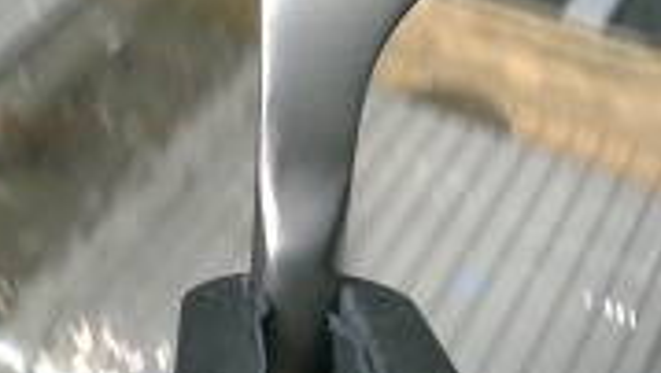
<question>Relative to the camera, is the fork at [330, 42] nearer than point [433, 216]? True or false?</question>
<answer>true</answer>
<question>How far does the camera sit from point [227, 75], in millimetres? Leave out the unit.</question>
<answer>282</answer>
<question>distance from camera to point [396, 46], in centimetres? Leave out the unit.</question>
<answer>31.0</answer>
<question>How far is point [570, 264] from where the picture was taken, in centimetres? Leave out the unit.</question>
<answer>25.7</answer>
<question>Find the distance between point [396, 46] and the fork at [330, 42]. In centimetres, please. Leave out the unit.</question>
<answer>21.7</answer>
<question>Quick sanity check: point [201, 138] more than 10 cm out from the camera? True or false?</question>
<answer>true</answer>
